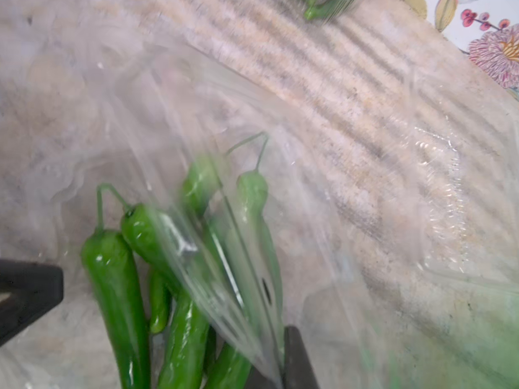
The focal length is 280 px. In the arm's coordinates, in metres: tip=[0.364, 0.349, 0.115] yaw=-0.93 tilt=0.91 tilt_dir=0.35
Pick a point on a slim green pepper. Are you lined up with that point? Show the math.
Slim green pepper: pixel (106, 254)
Where the gripper would land if lowered straight down: (226, 331)
Gap right in the image ≈ -0.068 m
Gap up in the image ≈ 0.034 m
Image right, in the arm's axes = (cos(yaw), sin(yaw)) = (cos(-0.93), sin(-0.93)) = (0.598, -0.802)
Image up, in the arm's axes = (-sin(yaw), cos(yaw)) = (0.802, 0.598)
Move = gap right · image right + gap up · image up = -0.068 · (0.598, -0.802) + 0.034 · (0.802, 0.598) = (-0.013, 0.075) m
Goal = tip + move = (0.364, 0.349) + (-0.013, 0.075) = (0.351, 0.424) m
Distance to move = √((-0.013)² + 0.075²) = 0.076 m
Lined up (within 0.02 m)? 0.076 ≥ 0.02, so no
